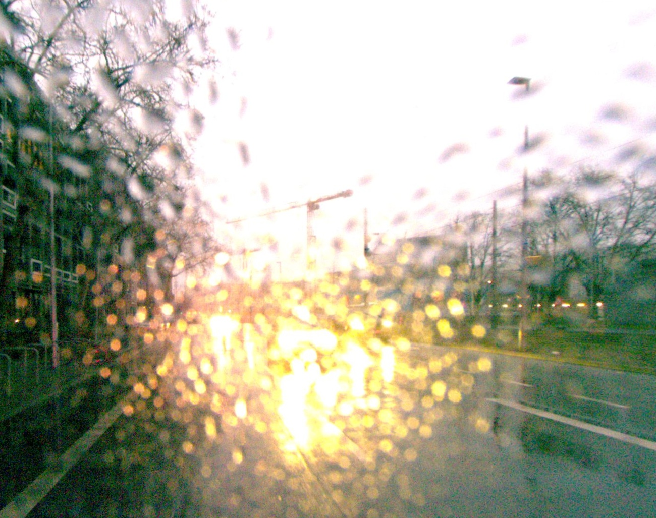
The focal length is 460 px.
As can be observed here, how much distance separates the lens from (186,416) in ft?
22.6

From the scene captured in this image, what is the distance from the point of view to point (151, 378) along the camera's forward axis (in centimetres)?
1130

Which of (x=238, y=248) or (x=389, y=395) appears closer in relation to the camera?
(x=389, y=395)

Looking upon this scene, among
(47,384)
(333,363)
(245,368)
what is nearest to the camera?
(47,384)

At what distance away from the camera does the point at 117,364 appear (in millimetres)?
14503

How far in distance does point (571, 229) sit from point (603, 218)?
474 centimetres

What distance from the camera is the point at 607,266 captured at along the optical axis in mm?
67160

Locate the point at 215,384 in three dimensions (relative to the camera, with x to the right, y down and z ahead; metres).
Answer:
(-2.66, 2.94, 10.24)

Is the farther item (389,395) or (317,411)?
(389,395)

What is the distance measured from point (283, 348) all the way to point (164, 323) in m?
27.4

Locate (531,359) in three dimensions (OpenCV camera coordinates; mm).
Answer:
(5558, 2986, 14552)

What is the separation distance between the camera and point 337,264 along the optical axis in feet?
136

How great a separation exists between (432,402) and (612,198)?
62.7 meters

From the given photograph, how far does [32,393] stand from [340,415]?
670 centimetres

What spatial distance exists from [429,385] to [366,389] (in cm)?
153

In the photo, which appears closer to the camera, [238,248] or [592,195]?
[238,248]

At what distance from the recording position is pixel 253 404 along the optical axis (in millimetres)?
8070

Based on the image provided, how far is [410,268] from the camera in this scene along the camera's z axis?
80304 mm

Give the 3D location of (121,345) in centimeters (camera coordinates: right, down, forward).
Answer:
(-1121, 460, 2285)

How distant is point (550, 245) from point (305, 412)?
190ft

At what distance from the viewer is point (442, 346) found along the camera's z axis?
773 inches

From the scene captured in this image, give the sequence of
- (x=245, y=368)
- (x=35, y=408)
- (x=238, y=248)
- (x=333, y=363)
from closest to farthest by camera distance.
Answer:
1. (x=35, y=408)
2. (x=245, y=368)
3. (x=333, y=363)
4. (x=238, y=248)

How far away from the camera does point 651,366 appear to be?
41.3 ft
